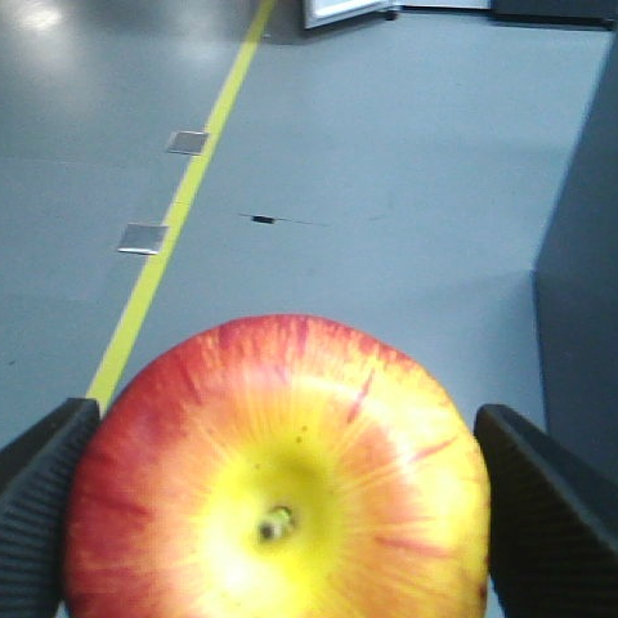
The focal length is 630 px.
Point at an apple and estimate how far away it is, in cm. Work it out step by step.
Location: (282, 470)
Edges: (79, 466), (484, 466)
Span in pixels = 484 - 79 = 405 px
Actual span ~ 7.3 cm
Depth = focal length * actual span / span in pixels = 630 * 7.3 / 405 = 11.4 cm
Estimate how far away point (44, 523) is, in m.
0.104
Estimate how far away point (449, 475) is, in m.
0.110
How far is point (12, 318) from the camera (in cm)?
160.8
